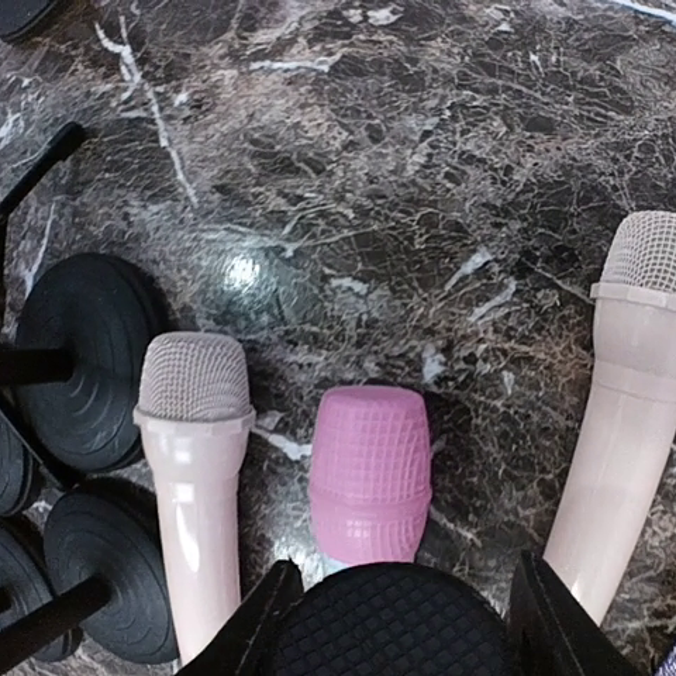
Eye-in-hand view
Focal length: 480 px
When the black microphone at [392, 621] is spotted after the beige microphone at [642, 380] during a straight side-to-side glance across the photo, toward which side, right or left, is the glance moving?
left
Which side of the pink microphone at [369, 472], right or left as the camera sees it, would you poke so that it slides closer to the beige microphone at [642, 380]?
left
